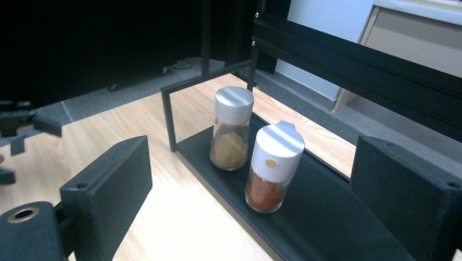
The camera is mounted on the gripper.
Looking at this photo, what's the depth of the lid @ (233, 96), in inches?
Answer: 13.9 in
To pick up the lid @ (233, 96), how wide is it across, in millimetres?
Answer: 54 mm
